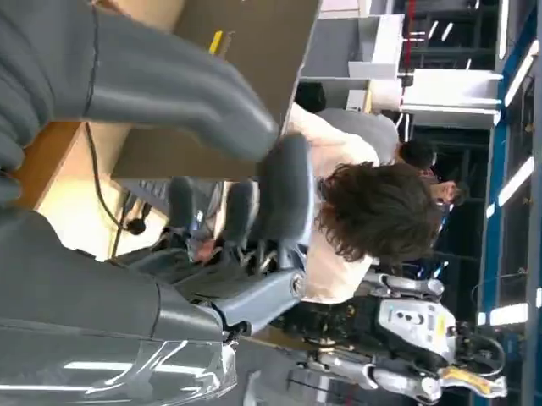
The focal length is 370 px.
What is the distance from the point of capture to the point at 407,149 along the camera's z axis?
7.755ft

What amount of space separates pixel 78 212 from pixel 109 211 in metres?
0.053

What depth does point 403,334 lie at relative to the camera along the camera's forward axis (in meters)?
1.841

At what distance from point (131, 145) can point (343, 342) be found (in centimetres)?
179.9

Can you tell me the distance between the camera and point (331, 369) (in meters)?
1.872

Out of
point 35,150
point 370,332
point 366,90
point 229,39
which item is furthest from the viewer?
point 366,90

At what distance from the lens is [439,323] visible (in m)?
1.841

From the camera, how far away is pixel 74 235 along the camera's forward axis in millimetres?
437

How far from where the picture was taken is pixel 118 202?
0.500 metres

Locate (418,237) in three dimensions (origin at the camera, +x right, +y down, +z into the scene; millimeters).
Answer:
(318, 74, 783)

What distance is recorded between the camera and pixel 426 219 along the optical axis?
0.779m

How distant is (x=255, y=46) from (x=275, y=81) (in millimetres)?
75

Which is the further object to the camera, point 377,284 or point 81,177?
point 377,284

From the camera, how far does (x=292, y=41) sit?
40.4 cm

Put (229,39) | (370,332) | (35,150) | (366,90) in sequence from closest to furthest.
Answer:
(35,150)
(229,39)
(370,332)
(366,90)

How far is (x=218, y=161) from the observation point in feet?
1.273

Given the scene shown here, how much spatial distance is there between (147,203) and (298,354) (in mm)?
1701

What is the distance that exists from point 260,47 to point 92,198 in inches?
10.81

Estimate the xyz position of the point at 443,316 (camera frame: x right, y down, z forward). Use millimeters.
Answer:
(889, 588, 1866)

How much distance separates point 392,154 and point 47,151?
7.169ft

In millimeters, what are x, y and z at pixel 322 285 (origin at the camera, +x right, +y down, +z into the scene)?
(135, 218, 963)

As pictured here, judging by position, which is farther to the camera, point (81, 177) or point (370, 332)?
point (370, 332)

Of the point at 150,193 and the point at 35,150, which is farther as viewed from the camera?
the point at 150,193
